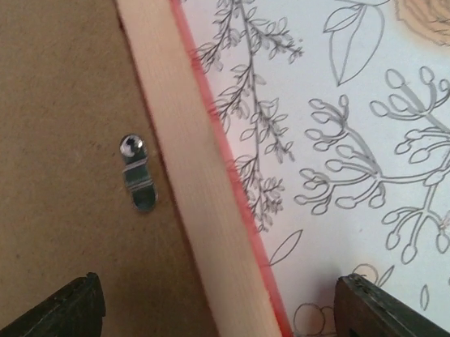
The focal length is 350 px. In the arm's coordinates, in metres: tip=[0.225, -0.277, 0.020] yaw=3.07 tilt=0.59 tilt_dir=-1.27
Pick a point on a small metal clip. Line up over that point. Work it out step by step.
Small metal clip: pixel (134, 150)
Spot straight below the gripper: (218, 294)
Gap right in the image ≈ -0.027 m
Gap up in the image ≈ 0.041 m
Image right, in the arm's axes = (cos(yaw), sin(yaw)) = (cos(3.07), sin(3.07)) = (-0.997, 0.072)
Image up, in the arm's axes = (-sin(yaw), cos(yaw)) = (-0.072, -0.997)
Move = gap right × image right + gap up × image up = -0.027 × (-0.997, 0.072) + 0.041 × (-0.072, -0.997) = (0.024, -0.043) m
Goal = tip + move = (0.225, -0.277) + (0.024, -0.043) = (0.249, -0.320) m
Length of the move = √(0.024² + (-0.043)²) = 0.049 m
Already lined up (within 0.02 m)? 0.049 ≥ 0.02, so no
